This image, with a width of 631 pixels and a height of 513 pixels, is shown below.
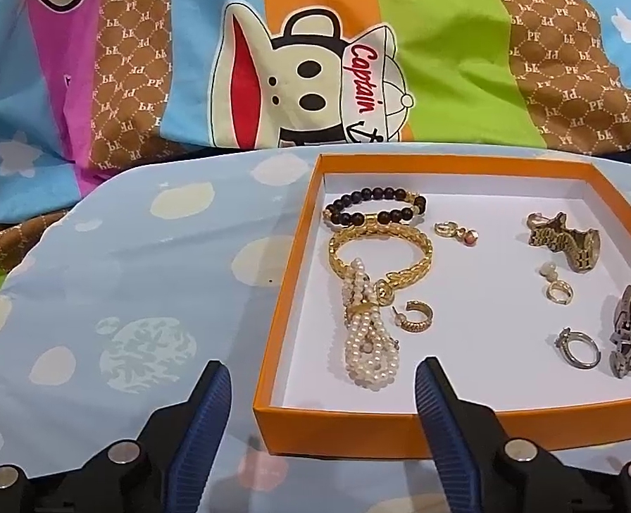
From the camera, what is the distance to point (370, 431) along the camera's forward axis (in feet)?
0.45

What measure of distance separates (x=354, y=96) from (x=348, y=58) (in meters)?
0.05

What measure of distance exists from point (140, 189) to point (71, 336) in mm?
173

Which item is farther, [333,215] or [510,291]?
[333,215]

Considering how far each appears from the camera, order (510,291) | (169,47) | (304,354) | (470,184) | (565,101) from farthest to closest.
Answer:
(169,47)
(565,101)
(470,184)
(510,291)
(304,354)

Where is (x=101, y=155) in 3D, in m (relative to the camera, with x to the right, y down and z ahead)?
(-0.253, -0.119, 0.457)

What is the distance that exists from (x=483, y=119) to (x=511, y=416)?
37.7cm

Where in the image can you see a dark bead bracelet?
(374, 206)

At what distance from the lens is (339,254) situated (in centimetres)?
24.8

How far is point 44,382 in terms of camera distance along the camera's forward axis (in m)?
0.18

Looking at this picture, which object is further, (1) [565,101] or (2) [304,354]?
(1) [565,101]

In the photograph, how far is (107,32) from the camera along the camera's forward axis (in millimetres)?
451

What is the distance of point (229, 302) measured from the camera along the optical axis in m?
0.23

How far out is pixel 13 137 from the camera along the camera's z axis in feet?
1.38

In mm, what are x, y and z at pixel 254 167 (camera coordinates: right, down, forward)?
(-51, -74, 355)

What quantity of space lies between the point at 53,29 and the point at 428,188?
0.51 metres

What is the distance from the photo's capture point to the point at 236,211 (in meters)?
0.30

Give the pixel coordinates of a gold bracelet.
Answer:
(381, 248)

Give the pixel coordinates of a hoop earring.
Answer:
(416, 318)

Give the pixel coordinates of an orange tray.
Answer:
(546,426)

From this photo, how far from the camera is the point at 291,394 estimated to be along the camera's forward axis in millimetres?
175

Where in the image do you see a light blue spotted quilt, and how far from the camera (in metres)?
(96, 332), 0.212 metres

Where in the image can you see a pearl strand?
[374, 347]
